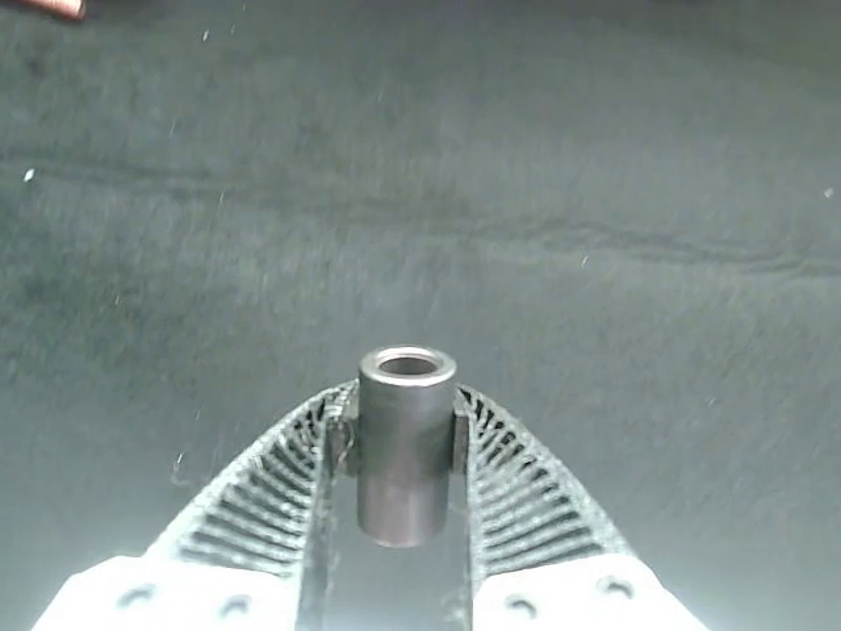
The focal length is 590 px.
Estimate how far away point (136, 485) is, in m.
0.22
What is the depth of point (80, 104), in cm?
25.2
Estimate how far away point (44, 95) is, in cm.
24.8
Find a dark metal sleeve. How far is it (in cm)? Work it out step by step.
Position in the image: (406, 459)
Edge pixels: (402, 546), (408, 348)
Apparent span = √((408 − 402)² + (546 − 348)²) = 198 px
Physical span ≈ 4.2 cm
Depth = focal length × physical span ÷ apparent span = 590 × 4.2 ÷ 198 = 12.5 cm
